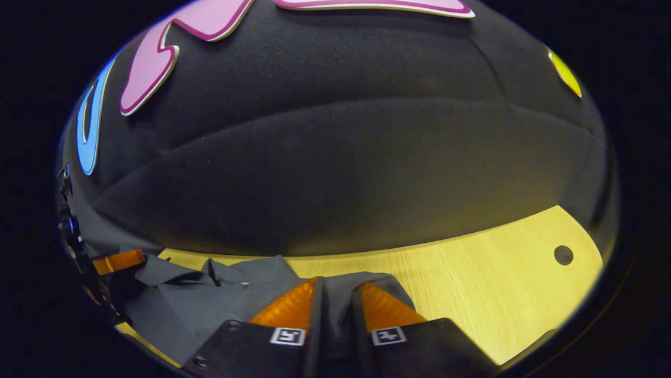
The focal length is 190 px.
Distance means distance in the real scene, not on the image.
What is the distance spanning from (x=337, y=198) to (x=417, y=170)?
0.268 ft

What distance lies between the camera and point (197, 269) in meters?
0.306

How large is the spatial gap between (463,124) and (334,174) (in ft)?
0.400

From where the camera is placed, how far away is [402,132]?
0.132 m

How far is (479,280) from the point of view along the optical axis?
6.47 inches

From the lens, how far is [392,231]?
0.231 metres

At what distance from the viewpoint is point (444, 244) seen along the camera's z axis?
250mm

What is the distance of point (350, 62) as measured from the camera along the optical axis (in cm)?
9.8

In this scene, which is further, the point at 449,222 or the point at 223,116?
the point at 449,222

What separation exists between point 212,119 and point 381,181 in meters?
0.161

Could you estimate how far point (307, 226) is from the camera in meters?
0.225

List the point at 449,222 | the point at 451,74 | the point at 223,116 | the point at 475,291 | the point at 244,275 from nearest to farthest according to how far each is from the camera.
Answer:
the point at 451,74
the point at 223,116
the point at 475,291
the point at 449,222
the point at 244,275

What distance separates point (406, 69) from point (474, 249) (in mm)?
279

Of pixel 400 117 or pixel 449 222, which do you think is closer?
pixel 400 117

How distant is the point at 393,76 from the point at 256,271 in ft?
1.111

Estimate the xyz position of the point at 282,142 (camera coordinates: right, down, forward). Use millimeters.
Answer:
(-41, -41, 141)

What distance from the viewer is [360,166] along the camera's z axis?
15.8 cm

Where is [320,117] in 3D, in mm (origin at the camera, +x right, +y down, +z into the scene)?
(-11, -58, 126)

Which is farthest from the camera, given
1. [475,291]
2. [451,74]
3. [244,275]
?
[244,275]

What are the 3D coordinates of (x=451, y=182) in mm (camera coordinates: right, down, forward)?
(116, -9, 166)

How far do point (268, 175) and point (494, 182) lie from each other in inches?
9.55

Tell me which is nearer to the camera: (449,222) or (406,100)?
(406,100)

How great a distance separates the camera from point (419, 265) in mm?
231
